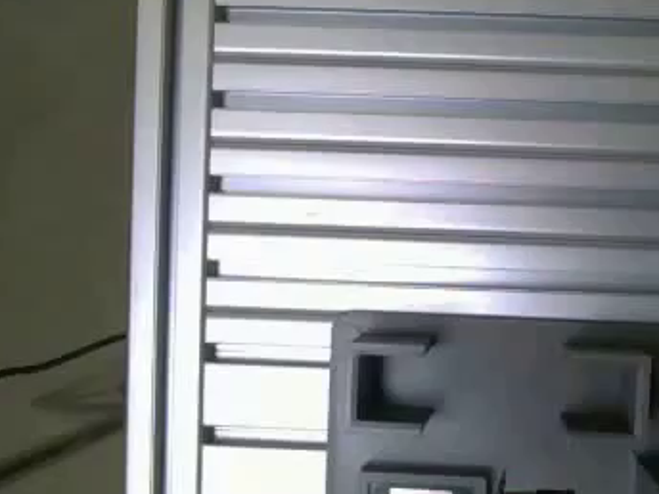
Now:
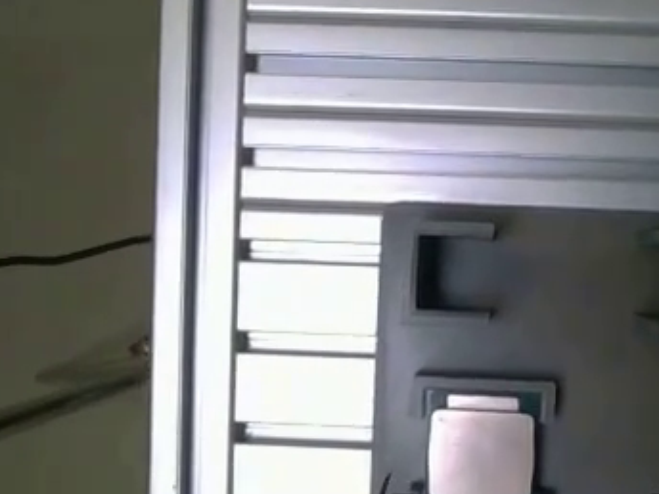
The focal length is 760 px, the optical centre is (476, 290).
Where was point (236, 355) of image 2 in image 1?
[202, 447]
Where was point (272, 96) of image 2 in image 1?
[234, 214]
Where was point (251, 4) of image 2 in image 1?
[215, 131]
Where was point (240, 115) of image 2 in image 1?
[205, 232]
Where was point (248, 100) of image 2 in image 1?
[212, 218]
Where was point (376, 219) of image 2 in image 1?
[328, 325]
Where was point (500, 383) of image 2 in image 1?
[437, 478]
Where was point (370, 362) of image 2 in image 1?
[323, 454]
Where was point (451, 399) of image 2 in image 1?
[392, 491]
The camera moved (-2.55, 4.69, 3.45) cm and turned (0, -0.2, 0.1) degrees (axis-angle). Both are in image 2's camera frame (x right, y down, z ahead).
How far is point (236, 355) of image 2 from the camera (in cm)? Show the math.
In image 1: (202, 447)
Lens distortion: small
With the camera's turn undone = (202, 447) rotated by (0, 0.2, -0.1) degrees = (205, 447)
Shift in y = 447 - 355 = 92 px
Pixels from centre = 447 - 290 = 157 px
Depth = (focal length * move down - pixels from centre * move ahead) / shift = (760 * 4.69 - 157 * 3.45) / 92 = (3564.4 - 541.65) / 92 = 3022.75 / 92 = 32.9 cm
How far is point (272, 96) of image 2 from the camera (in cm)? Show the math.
In image 1: (234, 214)
Lens distortion: small
With the camera's turn undone = (234, 214) rotated by (0, 0.2, -0.1) degrees = (237, 215)
Shift in y = 215 - 96 = 119 px
Pixels from centre = 215 - 290 = -75 px
Depth = (focal length * move down - pixels from centre * move ahead) / shift = (760 * 4.69 - (-75) * 3.45) / 119 = (3564.4 - (-258.75)) / 119 = 3823.15 / 119 = 32.1 cm
